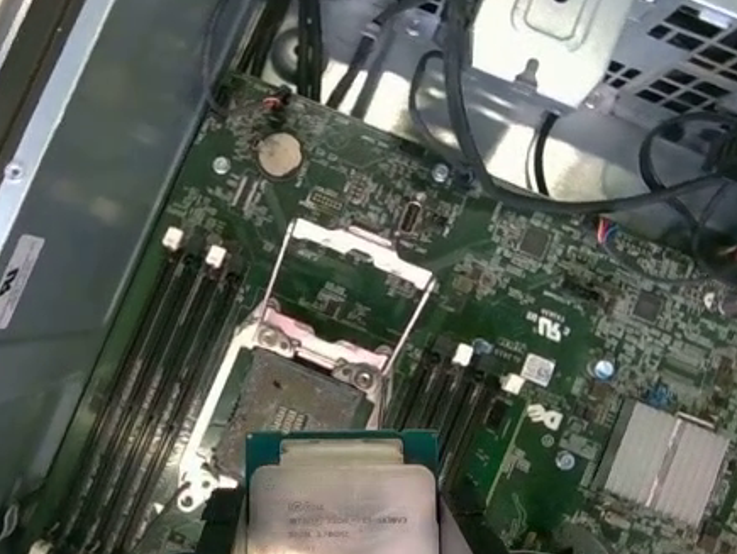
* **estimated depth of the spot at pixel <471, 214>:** 31 cm.
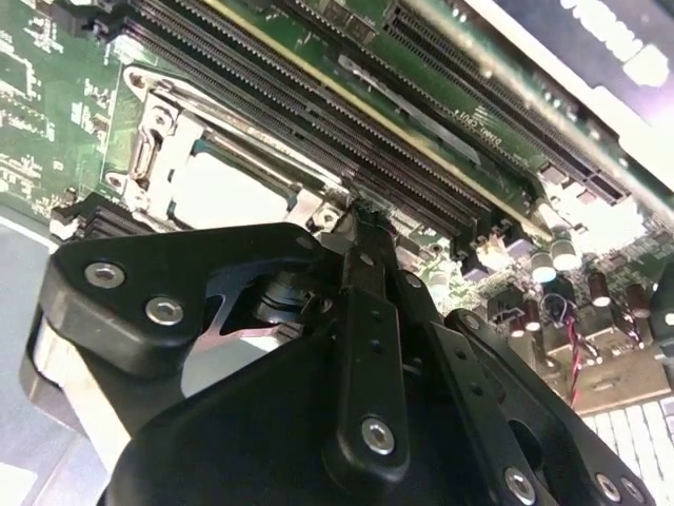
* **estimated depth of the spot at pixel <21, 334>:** 19 cm.
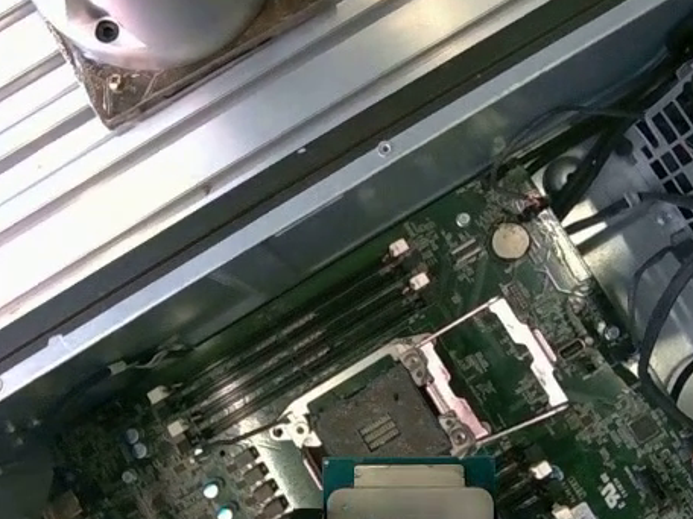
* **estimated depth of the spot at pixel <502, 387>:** 32 cm.
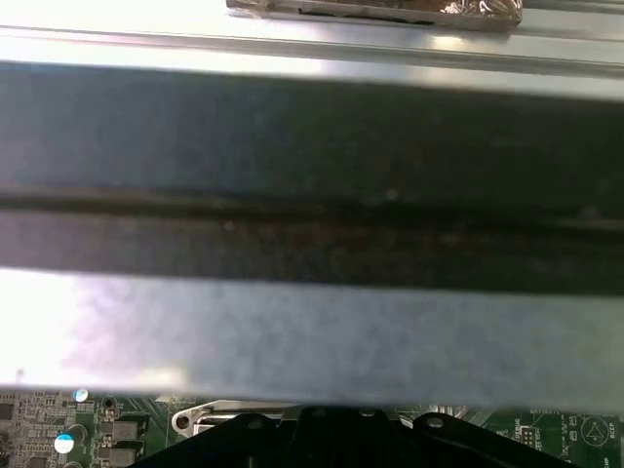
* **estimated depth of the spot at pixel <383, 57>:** 21 cm.
